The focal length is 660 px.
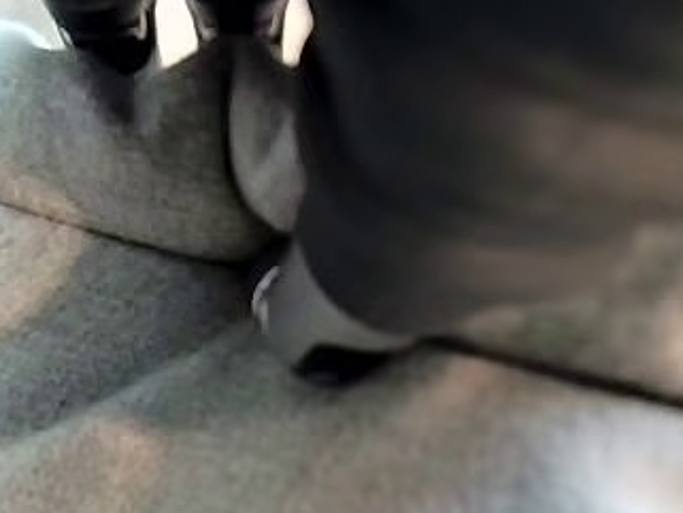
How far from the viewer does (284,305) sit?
3.65 inches

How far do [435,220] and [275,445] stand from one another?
0.04 meters

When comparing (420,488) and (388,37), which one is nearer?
(388,37)

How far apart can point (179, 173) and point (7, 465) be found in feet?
0.15

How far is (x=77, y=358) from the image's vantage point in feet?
0.31

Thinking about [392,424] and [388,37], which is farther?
[392,424]

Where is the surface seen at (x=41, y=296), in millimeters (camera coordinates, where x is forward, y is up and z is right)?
(97, -6, -43)

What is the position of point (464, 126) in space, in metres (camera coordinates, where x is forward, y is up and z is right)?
(0.058, 0.011, 0.011)

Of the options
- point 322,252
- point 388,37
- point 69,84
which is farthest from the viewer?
point 69,84

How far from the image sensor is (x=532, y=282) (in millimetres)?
75

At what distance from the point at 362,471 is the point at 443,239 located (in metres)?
0.04

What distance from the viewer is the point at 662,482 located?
0.286 ft

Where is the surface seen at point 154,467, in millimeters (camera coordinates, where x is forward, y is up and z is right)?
(91, -29, -26)

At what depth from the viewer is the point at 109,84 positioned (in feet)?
0.35

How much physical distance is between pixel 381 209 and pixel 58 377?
5.5 centimetres

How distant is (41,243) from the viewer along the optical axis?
0.10 meters

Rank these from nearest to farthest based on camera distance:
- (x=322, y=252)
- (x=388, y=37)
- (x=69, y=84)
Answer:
(x=388, y=37)
(x=322, y=252)
(x=69, y=84)

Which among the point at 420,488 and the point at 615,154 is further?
the point at 420,488

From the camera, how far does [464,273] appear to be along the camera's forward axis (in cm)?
7.3

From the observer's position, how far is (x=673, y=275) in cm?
8.9

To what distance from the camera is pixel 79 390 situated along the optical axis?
0.306 feet

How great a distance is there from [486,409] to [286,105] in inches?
2.02
